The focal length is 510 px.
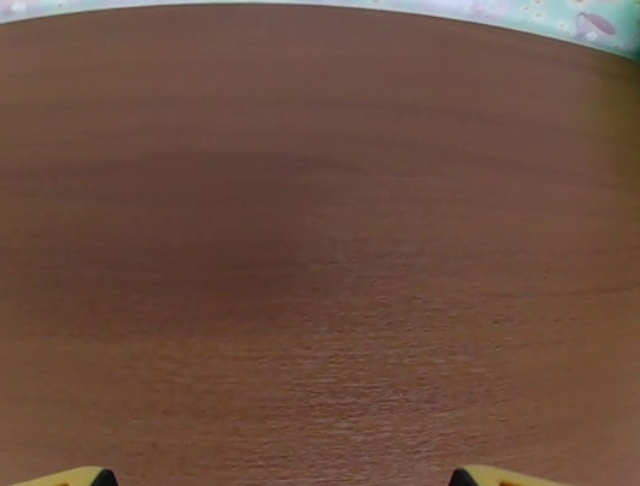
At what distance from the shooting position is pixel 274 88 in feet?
1.22

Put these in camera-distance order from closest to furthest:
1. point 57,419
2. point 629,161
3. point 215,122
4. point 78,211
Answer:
point 57,419
point 78,211
point 215,122
point 629,161

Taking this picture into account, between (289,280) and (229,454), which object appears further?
(289,280)

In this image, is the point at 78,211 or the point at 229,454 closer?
the point at 229,454

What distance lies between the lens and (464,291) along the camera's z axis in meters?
0.32

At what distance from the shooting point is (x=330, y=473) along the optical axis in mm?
264

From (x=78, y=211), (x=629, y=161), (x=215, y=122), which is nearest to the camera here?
(x=78, y=211)

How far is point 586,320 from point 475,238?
0.10 metres

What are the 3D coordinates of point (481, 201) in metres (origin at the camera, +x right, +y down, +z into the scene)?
(0.117, -0.030, 0.353)

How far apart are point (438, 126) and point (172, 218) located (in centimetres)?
20.9

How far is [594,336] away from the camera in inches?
12.64

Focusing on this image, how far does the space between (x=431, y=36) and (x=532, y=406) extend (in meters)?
0.32

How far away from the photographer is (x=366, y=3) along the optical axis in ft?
1.52

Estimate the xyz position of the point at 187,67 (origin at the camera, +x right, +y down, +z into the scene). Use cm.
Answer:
(-10.3, -13.7, 37.1)

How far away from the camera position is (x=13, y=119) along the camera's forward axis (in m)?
0.33

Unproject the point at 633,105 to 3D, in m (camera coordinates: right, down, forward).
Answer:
(0.332, -0.143, 0.437)

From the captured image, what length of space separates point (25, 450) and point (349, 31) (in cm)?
40.0

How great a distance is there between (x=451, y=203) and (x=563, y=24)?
1.048 feet

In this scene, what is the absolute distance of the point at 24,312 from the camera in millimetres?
276

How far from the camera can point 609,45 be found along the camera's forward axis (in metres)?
0.51

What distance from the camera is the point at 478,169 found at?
0.36m

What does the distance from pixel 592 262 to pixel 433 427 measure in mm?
181

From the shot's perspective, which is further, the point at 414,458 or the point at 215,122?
the point at 215,122
